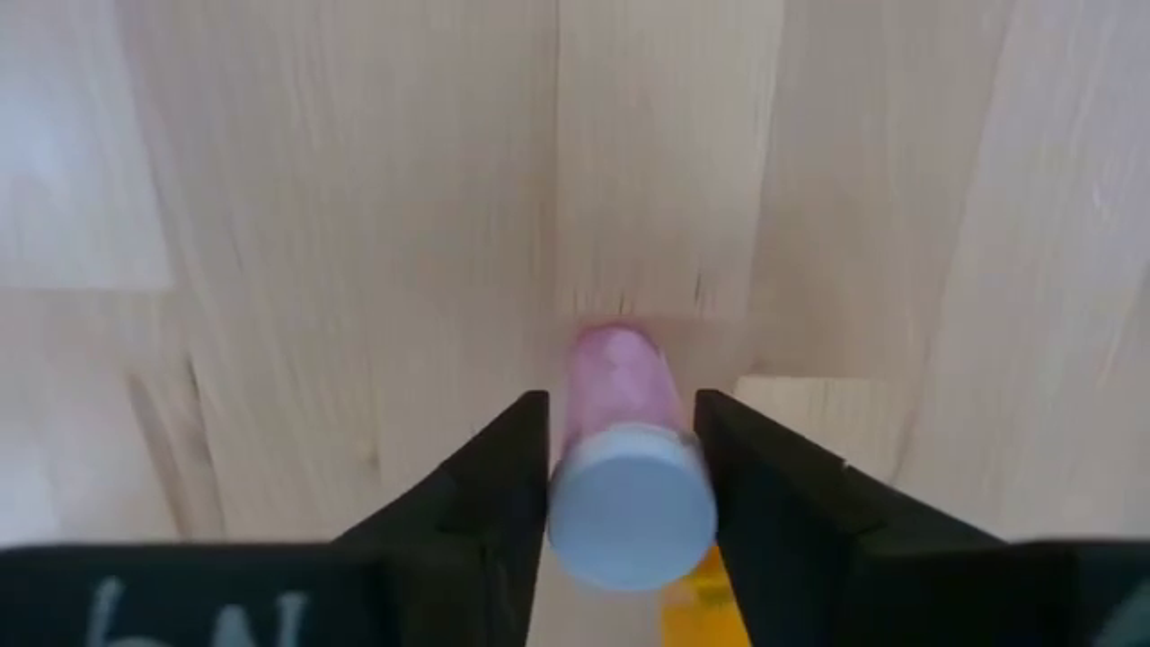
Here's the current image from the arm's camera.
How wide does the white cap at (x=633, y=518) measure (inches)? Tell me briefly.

0.9 inches, roughly.

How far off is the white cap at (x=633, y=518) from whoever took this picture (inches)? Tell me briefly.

The depth is 3.3 inches.

